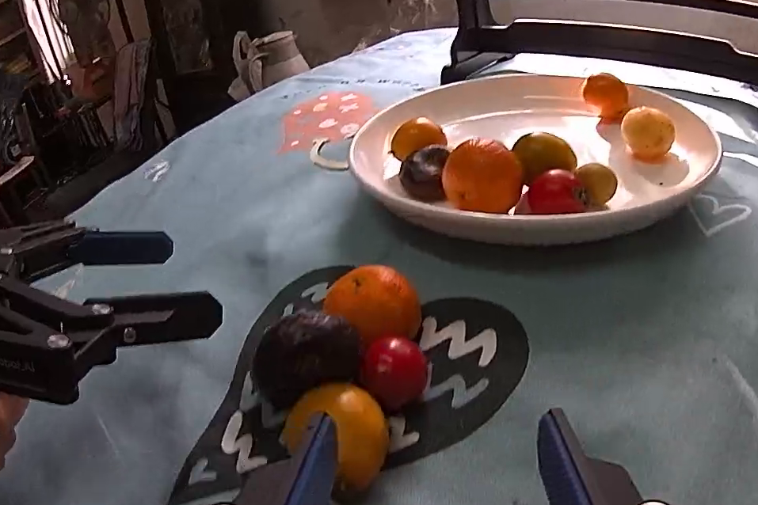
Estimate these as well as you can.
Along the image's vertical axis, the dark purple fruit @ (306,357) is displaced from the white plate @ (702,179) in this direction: down.
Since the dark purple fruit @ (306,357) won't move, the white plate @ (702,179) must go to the left in the image to meet it.
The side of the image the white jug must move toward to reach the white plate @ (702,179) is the right.
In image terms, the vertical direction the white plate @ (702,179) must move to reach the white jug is up.
